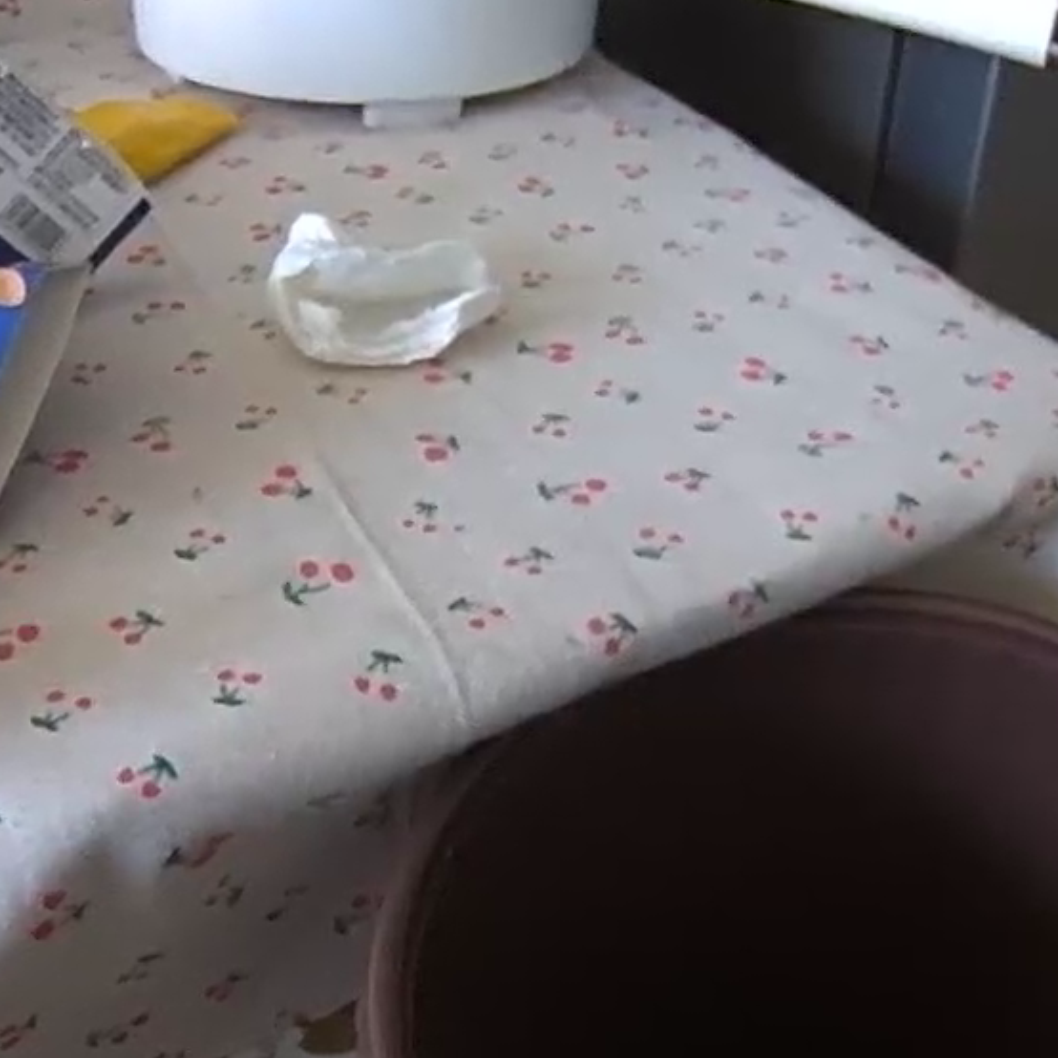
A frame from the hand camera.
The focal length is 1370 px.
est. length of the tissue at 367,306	7 centimetres
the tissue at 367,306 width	4 centimetres
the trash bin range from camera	46 centimetres
